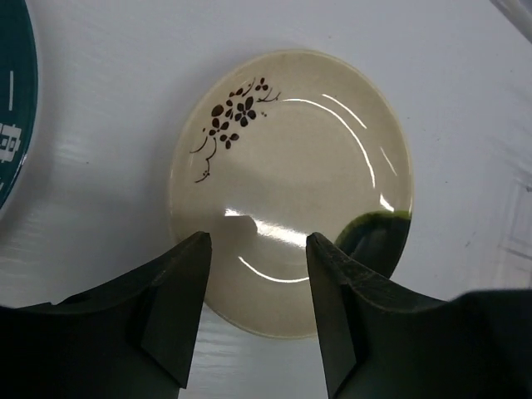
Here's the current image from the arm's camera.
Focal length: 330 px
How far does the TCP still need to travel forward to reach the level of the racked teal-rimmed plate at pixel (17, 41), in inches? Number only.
1.3
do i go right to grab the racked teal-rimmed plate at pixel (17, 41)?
Nope
